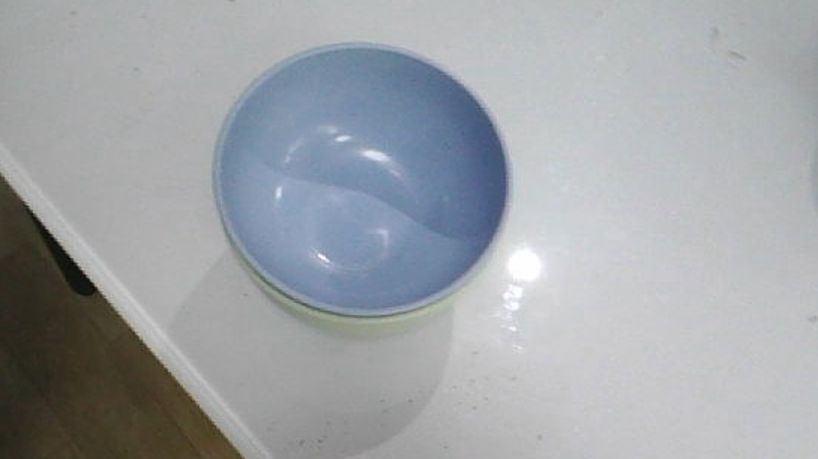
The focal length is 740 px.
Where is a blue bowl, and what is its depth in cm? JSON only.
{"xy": [363, 173], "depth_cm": 38.7}
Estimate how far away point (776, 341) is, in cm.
39.2
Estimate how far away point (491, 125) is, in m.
0.343
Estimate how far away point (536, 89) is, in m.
0.459
